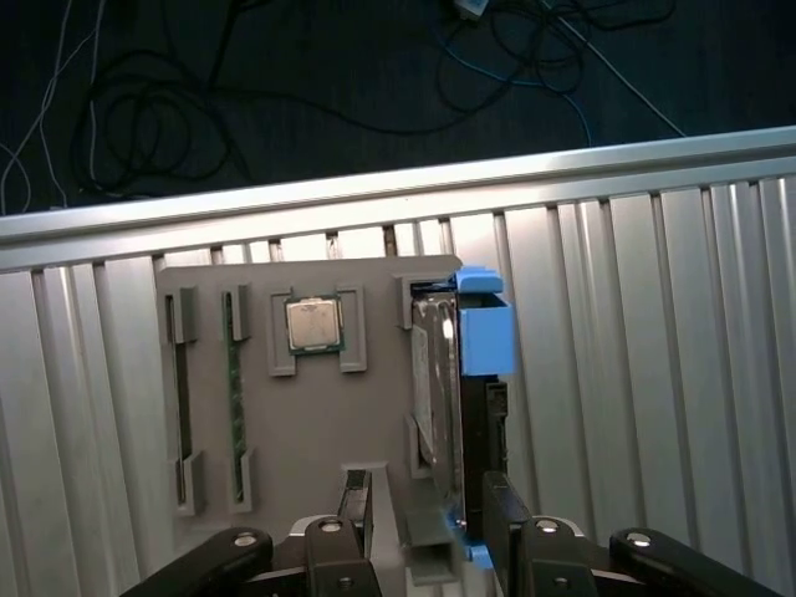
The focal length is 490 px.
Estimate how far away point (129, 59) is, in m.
1.156
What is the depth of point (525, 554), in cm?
10.1
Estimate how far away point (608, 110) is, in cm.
126.5
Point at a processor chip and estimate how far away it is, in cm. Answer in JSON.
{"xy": [314, 317], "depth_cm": 32.3}
